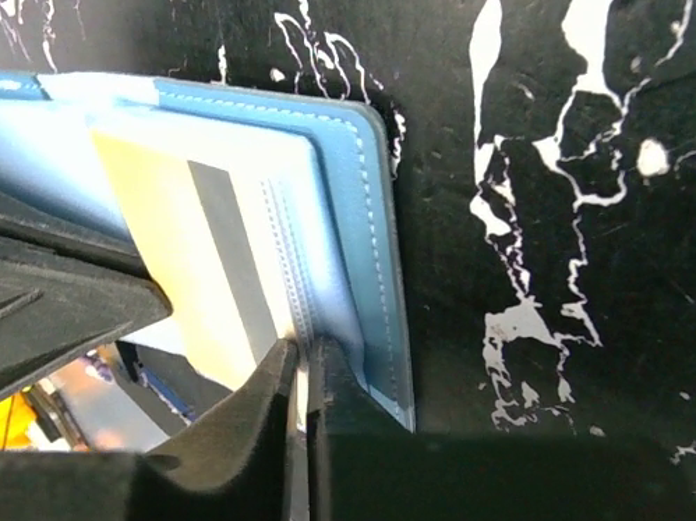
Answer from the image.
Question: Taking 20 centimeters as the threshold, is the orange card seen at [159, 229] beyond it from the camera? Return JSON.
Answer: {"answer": false}

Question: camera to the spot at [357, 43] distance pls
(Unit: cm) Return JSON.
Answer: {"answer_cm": 10.1}

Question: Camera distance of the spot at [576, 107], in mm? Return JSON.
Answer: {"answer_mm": 80}

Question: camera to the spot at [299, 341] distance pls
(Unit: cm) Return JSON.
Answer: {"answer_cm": 14.3}

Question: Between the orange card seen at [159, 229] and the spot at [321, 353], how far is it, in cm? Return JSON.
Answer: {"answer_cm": 5.7}

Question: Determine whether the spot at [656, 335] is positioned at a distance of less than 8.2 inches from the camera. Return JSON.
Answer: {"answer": true}

